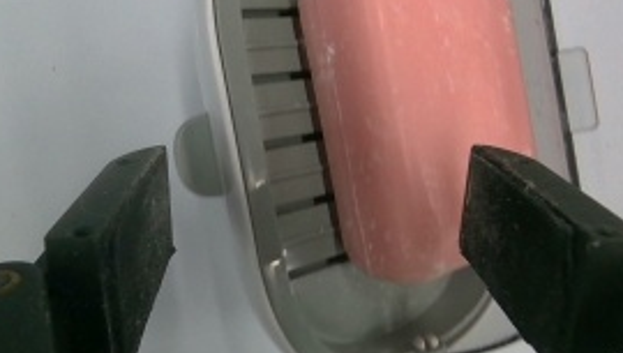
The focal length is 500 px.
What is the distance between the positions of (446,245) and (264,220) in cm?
4.7

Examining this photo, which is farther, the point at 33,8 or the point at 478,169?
the point at 33,8

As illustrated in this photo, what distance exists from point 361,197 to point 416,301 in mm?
38

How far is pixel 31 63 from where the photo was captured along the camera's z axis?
16.2cm

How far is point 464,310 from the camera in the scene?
5.93 inches

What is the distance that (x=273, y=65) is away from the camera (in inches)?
5.74

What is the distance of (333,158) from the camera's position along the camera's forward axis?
0.147m

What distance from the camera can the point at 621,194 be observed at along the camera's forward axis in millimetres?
185

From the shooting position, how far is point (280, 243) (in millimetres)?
133

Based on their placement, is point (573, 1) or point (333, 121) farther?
point (573, 1)

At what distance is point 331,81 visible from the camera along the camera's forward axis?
14.4 cm

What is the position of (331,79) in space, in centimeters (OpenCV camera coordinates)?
(0.5, -2.8, 14.4)

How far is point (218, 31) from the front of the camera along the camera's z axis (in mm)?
131

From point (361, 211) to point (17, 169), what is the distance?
115 millimetres

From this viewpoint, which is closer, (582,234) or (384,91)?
(582,234)

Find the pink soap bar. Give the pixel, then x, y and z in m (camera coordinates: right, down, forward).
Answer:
[418,107], at (0.030, -0.019, 0.141)

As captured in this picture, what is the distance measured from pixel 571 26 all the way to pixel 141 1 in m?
0.150

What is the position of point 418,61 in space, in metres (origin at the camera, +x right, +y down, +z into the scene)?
(0.030, -0.032, 0.142)
